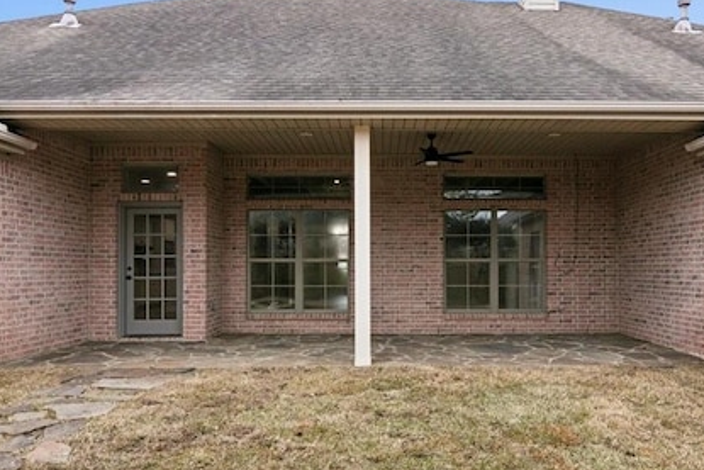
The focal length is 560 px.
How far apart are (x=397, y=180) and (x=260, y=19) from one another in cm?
352

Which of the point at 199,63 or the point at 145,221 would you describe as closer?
the point at 199,63

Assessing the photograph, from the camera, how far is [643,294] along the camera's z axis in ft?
28.1

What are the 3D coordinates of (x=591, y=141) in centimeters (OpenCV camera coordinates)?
(368, -143, 844)

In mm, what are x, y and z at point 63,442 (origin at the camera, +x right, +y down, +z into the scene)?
(-1939, 1404, 3846)

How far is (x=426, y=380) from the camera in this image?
18.3 ft

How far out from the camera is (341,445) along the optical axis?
364 centimetres

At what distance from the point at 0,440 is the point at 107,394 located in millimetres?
1314

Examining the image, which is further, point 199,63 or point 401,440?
point 199,63

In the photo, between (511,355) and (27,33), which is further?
(27,33)

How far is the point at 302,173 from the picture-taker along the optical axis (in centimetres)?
995

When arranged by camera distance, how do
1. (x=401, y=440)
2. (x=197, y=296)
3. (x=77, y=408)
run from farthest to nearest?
(x=197, y=296), (x=77, y=408), (x=401, y=440)

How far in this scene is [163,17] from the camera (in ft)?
32.8

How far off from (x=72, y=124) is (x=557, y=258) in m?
7.68

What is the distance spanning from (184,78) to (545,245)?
6.39 meters

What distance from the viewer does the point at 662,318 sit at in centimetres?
794

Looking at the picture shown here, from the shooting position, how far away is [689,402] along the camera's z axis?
4.57 m

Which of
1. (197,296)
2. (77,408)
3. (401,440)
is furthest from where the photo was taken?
(197,296)

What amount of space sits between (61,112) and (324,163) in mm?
4221

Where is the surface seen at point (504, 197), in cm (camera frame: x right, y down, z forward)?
(273, -66, 983)

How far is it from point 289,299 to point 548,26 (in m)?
6.49

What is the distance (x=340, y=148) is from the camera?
9297 mm

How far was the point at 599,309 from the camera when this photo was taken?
9.51m
